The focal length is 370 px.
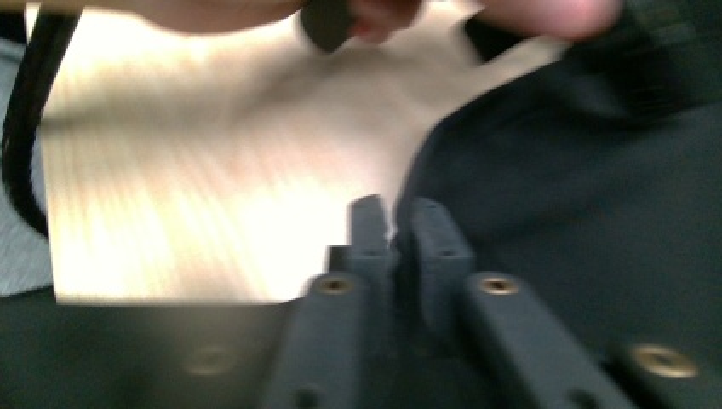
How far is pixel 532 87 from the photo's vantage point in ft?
0.54

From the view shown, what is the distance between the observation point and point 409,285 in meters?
0.09

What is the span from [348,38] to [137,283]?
124 millimetres

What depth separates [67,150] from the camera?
16.0cm

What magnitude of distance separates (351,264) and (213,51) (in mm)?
160

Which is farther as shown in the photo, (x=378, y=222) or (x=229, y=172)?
(x=229, y=172)

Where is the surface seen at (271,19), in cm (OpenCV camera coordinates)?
(-3.6, -7.4, 14.8)

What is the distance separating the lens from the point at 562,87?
0.17 metres

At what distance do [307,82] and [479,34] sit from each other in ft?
0.26

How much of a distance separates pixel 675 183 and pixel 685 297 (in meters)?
0.05

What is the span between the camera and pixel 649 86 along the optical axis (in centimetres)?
10.4

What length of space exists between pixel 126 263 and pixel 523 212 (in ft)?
0.48

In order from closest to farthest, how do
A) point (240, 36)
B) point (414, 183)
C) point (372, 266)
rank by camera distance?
point (372, 266) → point (414, 183) → point (240, 36)

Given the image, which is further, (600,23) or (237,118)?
(237,118)

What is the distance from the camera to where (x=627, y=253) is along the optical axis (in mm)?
125

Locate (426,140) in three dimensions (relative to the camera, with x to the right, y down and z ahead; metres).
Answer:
(0.026, -0.025, 0.148)

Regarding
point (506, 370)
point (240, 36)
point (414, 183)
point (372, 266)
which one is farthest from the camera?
point (240, 36)

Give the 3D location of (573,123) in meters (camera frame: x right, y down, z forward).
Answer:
(0.093, -0.035, 0.162)

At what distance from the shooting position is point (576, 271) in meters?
0.12

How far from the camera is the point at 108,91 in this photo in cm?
17.8

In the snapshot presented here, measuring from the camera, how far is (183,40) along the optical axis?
19.4 cm

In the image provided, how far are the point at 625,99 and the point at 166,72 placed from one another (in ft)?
0.64

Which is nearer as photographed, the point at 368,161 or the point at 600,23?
the point at 600,23
